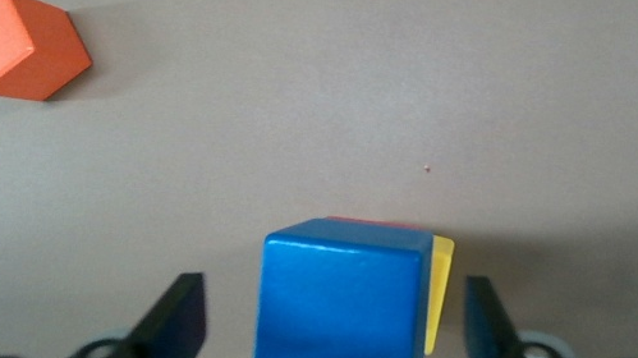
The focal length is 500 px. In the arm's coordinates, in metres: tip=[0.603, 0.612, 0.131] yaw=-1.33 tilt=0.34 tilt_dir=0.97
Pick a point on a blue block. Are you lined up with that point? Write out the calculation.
Blue block: pixel (340, 322)
Going straight down, the gripper lands at: (340, 293)
Offset right in the picture ≈ 0.003 m
Offset up in the picture ≈ -0.006 m
Picture right, in the arm's axes = (cos(yaw), sin(yaw)) = (cos(-1.33), sin(-1.33)) = (0.238, -0.971)
Picture up, in the arm's axes = (-sin(yaw), cos(yaw)) = (0.971, 0.238)
Move = offset right · picture right + offset up · picture up = 0.003 · (0.238, -0.971) + (-0.006) · (0.971, 0.238) = (-0.005, -0.004) m
New position = tip + move = (0.603, 0.612) + (-0.005, -0.004) = (0.598, 0.608) m
Length of the move = √((-0.005)² + (-0.004)²) = 0.006 m
Lined up (within 0.02 m)? 0.006 < 0.02, so yes
